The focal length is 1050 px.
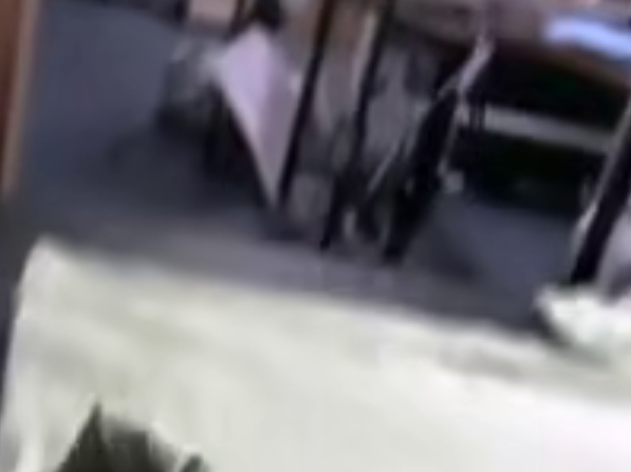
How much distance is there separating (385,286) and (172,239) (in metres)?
0.142

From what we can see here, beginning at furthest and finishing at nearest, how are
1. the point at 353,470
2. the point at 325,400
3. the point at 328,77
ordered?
the point at 328,77 → the point at 325,400 → the point at 353,470

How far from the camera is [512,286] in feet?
10.735

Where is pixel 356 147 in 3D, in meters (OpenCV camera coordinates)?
(0.086, -0.206, 2.505)

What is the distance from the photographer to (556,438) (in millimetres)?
561

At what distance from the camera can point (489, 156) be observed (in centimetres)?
431.0

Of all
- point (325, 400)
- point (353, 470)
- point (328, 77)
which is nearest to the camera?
point (353, 470)

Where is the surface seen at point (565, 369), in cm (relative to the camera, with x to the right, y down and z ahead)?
(14.4, 7.9, 64.6)

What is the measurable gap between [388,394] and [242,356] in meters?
0.078

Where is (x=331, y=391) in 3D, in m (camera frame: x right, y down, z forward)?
(0.006, 0.080, 0.542)

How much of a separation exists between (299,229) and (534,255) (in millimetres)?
851

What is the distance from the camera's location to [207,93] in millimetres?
3937

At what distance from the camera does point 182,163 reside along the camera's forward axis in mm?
3603

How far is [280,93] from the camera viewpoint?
12.009 ft

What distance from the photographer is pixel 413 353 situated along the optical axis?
0.614 meters

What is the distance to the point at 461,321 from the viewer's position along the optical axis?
676mm

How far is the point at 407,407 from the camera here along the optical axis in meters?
0.549

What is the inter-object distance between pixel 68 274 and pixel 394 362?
190 mm

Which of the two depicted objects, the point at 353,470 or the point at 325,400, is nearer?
the point at 353,470

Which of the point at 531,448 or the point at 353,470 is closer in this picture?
the point at 353,470

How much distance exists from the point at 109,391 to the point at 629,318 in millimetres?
402

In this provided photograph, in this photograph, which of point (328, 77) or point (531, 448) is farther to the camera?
point (328, 77)

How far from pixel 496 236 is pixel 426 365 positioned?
316.4 cm
